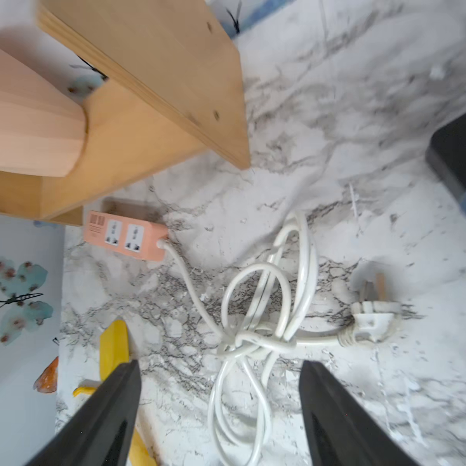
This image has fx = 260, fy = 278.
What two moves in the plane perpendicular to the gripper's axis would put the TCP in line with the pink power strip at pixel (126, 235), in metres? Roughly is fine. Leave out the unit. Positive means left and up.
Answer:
(0.12, -0.08)
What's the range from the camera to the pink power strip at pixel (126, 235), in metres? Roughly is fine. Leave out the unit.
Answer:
0.36
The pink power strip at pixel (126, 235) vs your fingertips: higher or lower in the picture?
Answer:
higher
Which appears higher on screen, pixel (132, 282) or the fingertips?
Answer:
pixel (132, 282)
